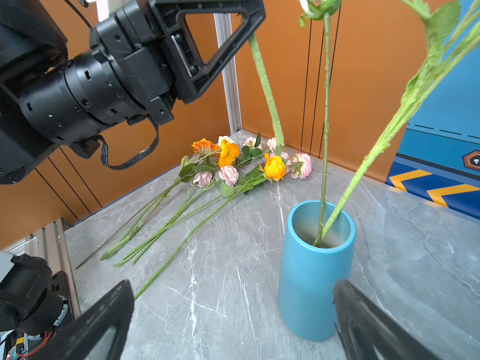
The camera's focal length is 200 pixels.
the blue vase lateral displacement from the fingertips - Right 3.5in.
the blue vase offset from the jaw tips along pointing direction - 3.5in.
